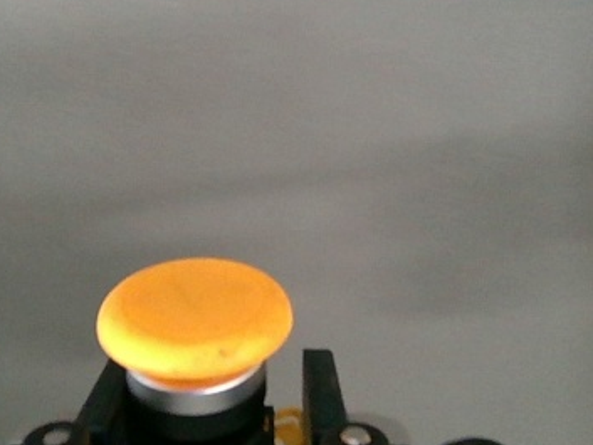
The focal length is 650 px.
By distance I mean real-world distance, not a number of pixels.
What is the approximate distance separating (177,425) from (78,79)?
0.527 feet

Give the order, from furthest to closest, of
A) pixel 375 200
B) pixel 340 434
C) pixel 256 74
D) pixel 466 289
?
pixel 466 289 → pixel 375 200 → pixel 256 74 → pixel 340 434

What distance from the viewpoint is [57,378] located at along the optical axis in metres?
0.32

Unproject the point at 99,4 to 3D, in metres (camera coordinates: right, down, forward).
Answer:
(-0.072, -0.080, 0.227)

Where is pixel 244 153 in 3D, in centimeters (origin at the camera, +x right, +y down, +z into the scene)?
(-2.1, -2.8, 25.6)

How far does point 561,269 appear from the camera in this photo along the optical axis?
0.28 m

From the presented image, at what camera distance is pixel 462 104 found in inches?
9.70

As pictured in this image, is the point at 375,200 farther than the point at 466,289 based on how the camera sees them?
No

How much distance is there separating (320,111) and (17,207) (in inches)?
5.29

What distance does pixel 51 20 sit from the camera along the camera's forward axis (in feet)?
0.76

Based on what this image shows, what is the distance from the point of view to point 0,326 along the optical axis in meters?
0.30

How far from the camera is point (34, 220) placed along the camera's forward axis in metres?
0.27

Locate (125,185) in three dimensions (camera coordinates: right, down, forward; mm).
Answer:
(-71, -15, 264)

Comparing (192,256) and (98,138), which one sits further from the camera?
(192,256)

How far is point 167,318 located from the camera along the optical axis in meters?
0.13

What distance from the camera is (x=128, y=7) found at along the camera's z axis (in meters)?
0.23

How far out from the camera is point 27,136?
253mm

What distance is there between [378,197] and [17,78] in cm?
15.0

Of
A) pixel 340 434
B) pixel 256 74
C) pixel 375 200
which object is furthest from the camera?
pixel 375 200

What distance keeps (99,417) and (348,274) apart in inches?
6.59

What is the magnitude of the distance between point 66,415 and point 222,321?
239 millimetres

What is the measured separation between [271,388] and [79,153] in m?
0.14
